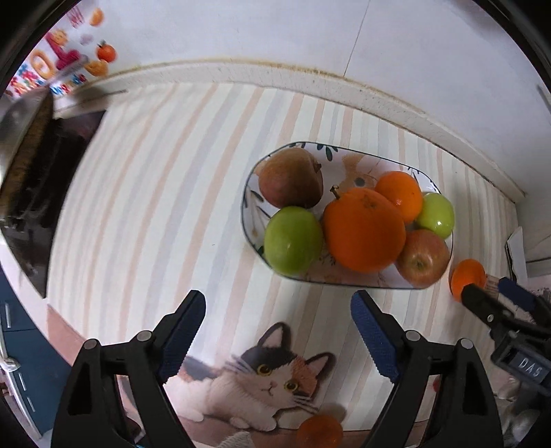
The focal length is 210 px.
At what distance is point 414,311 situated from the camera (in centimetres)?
22.9

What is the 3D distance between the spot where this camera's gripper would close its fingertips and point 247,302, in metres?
0.112

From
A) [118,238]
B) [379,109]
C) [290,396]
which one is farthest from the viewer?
[379,109]

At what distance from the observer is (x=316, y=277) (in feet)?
0.687

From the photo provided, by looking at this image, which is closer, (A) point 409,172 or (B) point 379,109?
(A) point 409,172

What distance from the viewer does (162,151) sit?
0.263 meters

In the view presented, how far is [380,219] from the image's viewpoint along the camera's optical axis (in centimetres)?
16.6

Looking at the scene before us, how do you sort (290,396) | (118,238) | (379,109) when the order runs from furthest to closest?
(379,109) → (118,238) → (290,396)

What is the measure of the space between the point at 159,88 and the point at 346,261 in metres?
0.434

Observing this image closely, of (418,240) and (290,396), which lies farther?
(290,396)

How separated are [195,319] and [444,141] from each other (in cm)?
44.5

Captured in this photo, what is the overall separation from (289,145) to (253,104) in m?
0.117

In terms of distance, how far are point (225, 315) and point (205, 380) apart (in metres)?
0.095

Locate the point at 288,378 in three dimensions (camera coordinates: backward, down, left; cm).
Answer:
(-21.1, 17.4, -1.3)

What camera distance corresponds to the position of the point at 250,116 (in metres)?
0.277

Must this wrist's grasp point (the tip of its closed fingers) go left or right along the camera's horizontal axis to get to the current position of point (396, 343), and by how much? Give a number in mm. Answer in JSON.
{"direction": "right", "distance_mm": 49}

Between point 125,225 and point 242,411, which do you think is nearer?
point 242,411

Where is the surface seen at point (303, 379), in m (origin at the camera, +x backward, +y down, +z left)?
(-0.211, 0.176, -0.032)

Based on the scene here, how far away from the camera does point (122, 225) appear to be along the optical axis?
0.240 metres

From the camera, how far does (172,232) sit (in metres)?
0.241

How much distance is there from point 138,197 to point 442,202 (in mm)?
399

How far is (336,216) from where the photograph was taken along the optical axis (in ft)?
0.589

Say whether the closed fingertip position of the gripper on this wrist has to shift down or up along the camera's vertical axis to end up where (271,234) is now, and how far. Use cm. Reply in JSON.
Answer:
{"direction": "up", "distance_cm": 3.4}

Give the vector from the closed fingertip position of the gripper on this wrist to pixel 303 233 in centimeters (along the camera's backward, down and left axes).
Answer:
(-4.8, -3.5, -2.2)

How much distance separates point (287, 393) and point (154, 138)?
0.406 meters

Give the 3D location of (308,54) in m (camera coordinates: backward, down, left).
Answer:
(-0.221, -0.257, -0.046)

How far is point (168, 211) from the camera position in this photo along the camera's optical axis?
0.807 ft
